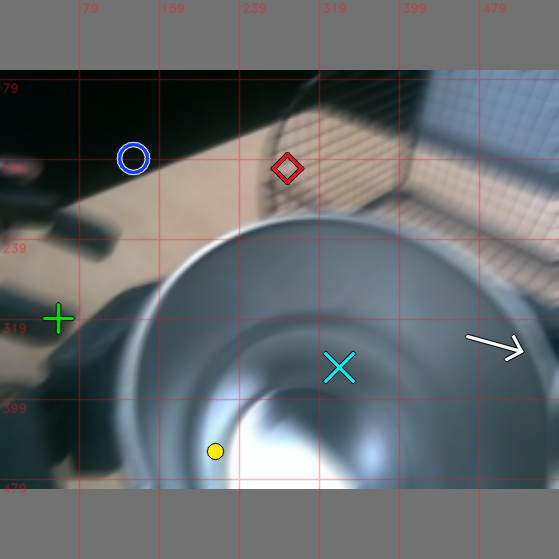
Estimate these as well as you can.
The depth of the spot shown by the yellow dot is 9 centimeters.
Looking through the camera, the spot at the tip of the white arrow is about 7 centimeters away.
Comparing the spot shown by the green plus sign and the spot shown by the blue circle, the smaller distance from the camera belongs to the spot shown by the green plus sign.
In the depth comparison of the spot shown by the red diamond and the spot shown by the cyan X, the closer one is the spot shown by the cyan X.
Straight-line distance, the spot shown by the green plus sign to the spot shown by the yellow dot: 14 centimeters.
